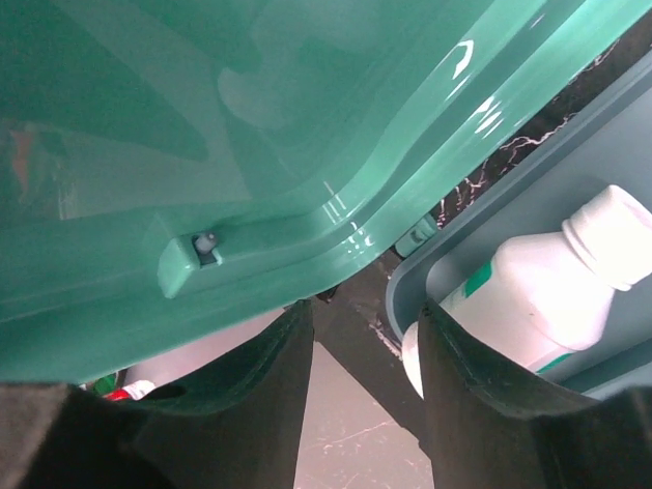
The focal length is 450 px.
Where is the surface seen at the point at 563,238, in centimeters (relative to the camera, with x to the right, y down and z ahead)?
(7.8, -0.2, 14.0)

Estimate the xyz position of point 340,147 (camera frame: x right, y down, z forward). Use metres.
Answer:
(0.005, -0.032, 0.151)

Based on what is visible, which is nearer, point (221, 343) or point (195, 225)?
point (195, 225)

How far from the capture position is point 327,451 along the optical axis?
17.11 inches

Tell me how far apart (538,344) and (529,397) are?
0.277 ft

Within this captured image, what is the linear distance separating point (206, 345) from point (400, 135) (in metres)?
0.442

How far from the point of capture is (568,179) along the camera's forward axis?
0.530 feet

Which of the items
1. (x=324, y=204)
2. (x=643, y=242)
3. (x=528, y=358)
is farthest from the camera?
(x=324, y=204)

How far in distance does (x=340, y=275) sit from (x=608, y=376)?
110mm

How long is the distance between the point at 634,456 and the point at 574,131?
13.0cm

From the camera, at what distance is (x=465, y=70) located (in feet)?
0.428

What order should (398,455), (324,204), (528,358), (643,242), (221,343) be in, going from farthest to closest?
(221,343), (398,455), (324,204), (528,358), (643,242)

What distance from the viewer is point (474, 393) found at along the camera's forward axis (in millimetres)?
70

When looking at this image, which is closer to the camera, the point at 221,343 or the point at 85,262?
the point at 85,262

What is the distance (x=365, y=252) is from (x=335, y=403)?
0.272 metres

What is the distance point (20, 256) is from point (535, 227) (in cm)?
17.2

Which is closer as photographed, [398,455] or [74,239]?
[74,239]

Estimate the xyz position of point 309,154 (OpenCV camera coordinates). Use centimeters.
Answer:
(-0.5, -3.0, 15.1)

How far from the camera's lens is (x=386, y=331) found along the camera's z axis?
0.363m

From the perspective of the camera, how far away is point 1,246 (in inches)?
4.61

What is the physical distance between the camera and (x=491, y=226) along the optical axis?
186 millimetres

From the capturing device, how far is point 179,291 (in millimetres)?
147

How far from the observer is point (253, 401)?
7.2 cm
